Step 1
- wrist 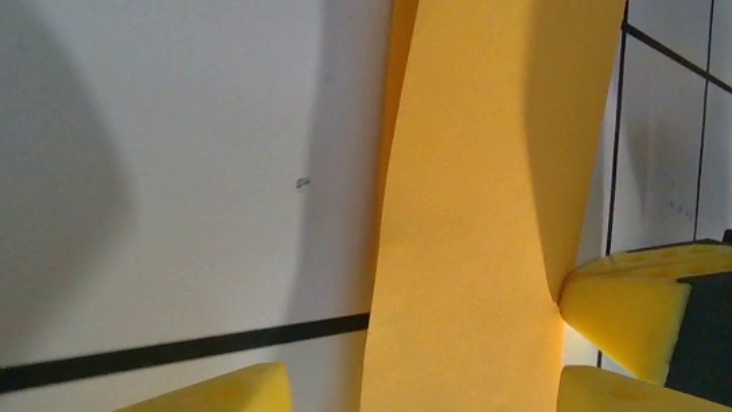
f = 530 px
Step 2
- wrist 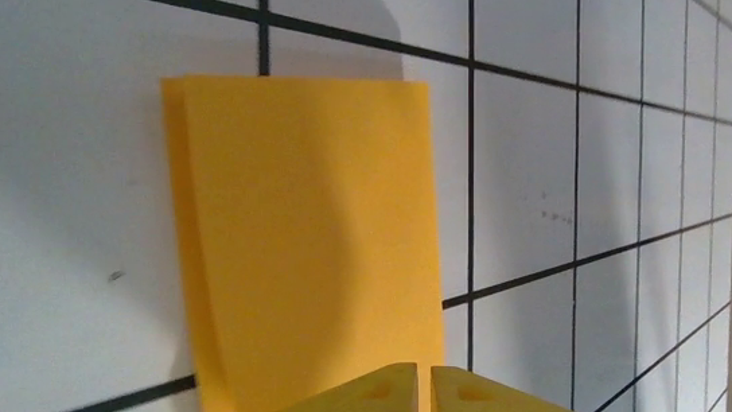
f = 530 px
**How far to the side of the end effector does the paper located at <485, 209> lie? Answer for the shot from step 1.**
2 centimeters to the right

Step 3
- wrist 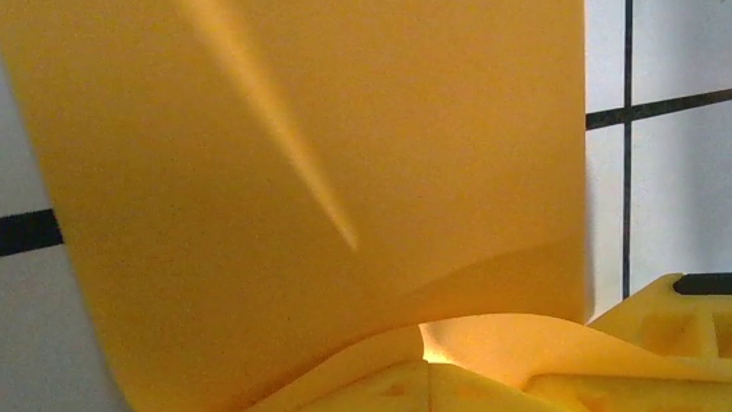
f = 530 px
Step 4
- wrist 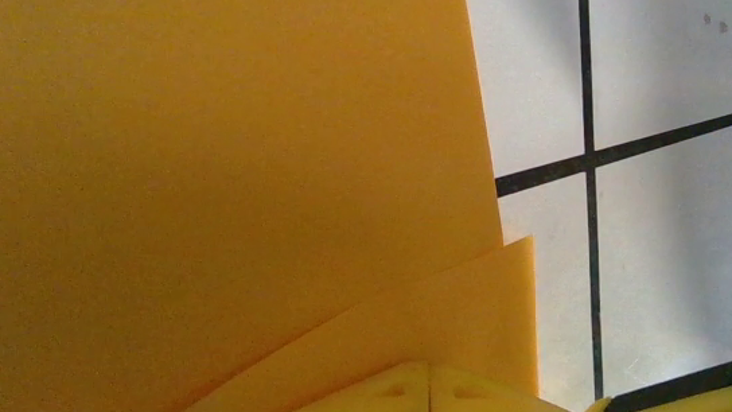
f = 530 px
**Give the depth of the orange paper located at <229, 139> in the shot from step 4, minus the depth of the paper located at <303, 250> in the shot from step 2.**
-10 centimeters

